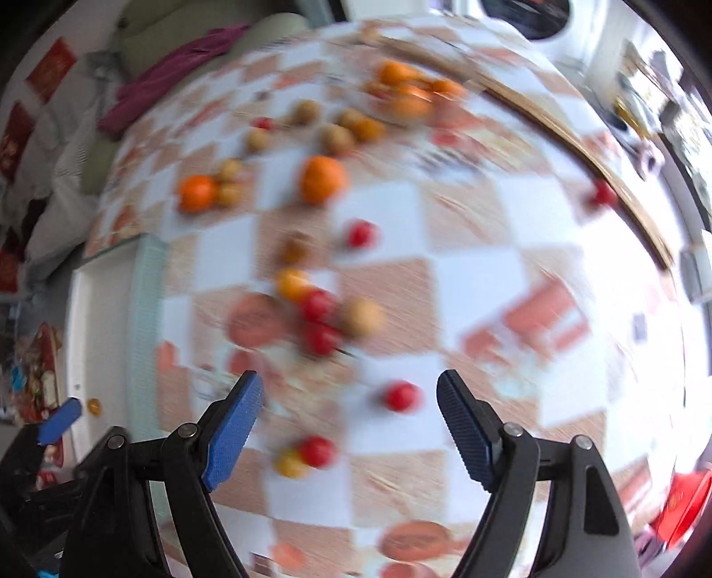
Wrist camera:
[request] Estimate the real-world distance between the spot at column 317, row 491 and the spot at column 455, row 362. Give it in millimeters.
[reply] 131mm
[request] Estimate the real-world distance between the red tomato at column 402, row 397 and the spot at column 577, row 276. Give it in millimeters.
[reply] 156mm
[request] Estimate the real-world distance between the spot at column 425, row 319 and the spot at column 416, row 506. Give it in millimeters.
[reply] 129mm
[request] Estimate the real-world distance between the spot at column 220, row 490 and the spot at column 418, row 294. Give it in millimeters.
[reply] 224mm
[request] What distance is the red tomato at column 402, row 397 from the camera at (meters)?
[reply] 0.147m
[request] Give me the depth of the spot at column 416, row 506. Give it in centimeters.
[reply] 14.3cm
